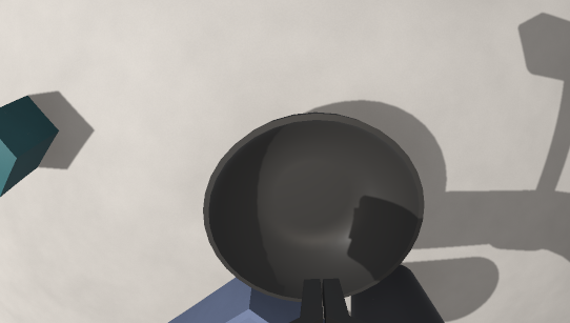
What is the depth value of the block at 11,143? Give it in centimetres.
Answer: Around 15.0 centimetres
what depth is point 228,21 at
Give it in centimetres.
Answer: Around 16.7 centimetres
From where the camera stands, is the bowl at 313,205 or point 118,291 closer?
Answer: The bowl at 313,205
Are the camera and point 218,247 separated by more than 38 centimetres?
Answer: Nope
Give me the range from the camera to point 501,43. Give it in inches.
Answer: Around 6.4 inches
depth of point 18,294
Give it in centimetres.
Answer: Around 26.0 centimetres
